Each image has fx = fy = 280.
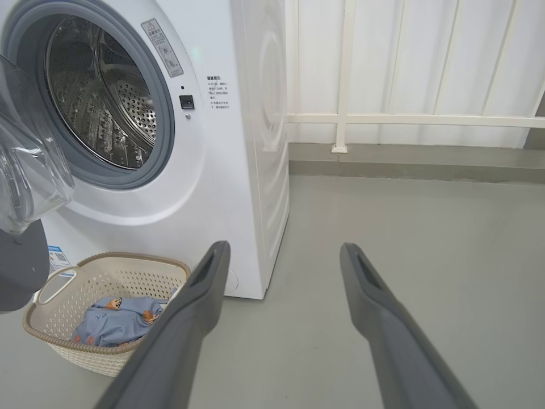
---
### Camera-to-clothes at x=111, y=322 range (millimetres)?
518 mm from the camera.

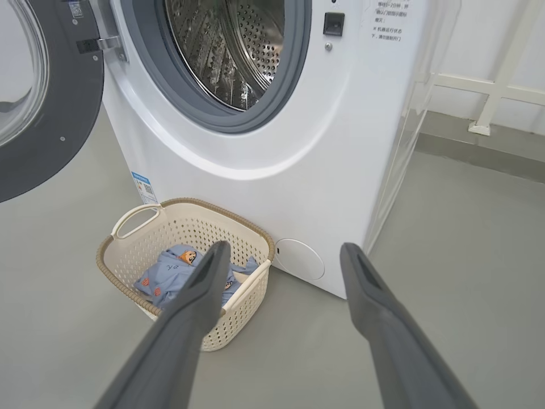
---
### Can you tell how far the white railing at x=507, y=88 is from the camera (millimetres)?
Estimated at 864 mm.

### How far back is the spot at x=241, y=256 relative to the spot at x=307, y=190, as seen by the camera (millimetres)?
That's about 160 mm.

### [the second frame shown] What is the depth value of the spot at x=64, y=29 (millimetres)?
Depth: 406 mm.

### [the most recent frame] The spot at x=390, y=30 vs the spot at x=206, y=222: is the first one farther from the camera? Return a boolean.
false

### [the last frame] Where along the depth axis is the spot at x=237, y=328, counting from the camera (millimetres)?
Approximately 461 mm.

